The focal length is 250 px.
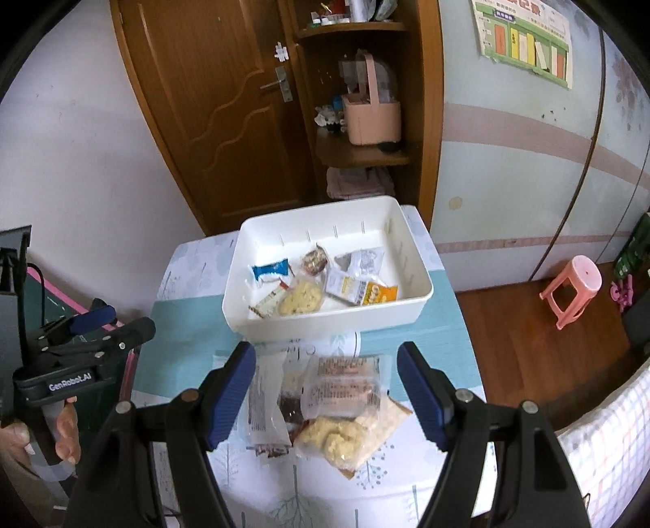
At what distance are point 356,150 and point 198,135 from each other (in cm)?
92.5

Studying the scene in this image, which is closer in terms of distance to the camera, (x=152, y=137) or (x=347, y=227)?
(x=347, y=227)

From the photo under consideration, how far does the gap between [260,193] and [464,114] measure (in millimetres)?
1190

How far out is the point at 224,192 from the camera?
4.455 ft

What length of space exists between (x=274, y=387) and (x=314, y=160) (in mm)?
1180

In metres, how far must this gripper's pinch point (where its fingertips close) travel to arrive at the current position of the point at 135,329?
0.142

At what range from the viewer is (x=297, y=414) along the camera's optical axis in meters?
0.307

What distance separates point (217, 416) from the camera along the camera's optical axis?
0.070 m

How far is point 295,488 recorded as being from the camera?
253 mm

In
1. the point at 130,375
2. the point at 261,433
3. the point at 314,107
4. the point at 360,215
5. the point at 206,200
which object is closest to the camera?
the point at 261,433

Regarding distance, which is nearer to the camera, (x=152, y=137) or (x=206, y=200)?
(x=152, y=137)

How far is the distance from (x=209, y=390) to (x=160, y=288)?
0.590 meters

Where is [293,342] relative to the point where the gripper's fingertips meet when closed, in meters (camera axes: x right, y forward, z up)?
(-0.055, 0.268, -0.066)

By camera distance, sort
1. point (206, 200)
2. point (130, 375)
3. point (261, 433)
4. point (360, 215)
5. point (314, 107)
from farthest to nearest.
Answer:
point (206, 200) → point (314, 107) → point (130, 375) → point (360, 215) → point (261, 433)

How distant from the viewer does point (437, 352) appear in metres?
0.347

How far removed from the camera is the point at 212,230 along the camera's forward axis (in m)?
1.598

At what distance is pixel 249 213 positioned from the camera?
4.914ft

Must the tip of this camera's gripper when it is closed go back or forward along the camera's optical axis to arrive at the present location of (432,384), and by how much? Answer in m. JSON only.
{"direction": "back", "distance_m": 0.049}

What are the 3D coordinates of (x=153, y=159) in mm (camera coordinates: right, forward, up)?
(-953, 1013, 662)

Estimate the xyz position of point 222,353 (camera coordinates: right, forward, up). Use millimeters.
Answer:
(-183, 401, -131)

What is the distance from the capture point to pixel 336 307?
418 millimetres

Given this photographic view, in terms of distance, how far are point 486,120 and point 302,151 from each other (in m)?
0.944

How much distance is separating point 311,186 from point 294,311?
113.5 centimetres

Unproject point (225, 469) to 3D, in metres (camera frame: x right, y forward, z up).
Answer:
(-0.154, 0.274, -0.291)

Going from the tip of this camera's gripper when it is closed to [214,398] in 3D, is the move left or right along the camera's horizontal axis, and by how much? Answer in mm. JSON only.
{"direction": "left", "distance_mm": 41}

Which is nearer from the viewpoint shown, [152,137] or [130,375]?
[130,375]

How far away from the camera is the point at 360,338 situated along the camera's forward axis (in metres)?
0.384
